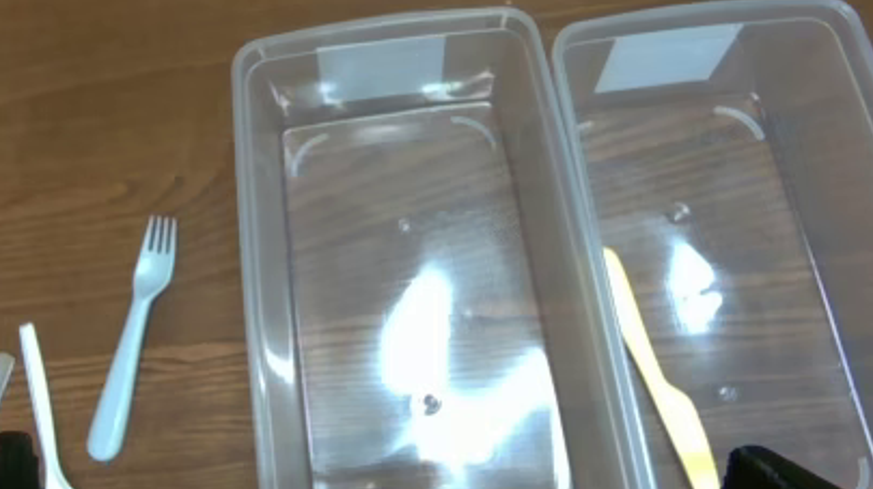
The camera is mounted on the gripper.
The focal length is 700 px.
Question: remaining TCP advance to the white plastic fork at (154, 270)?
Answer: Estimated 34 cm.

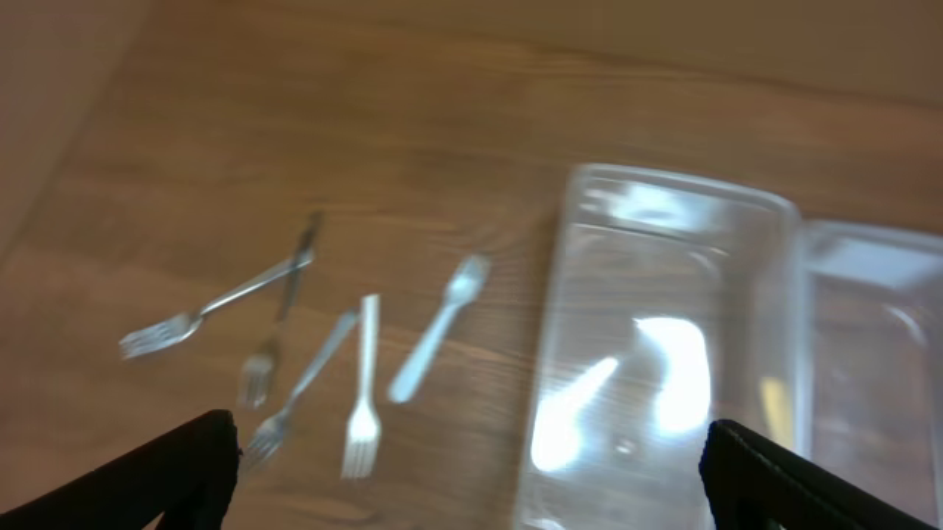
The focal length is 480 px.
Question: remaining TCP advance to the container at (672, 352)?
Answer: Estimated 30 cm.

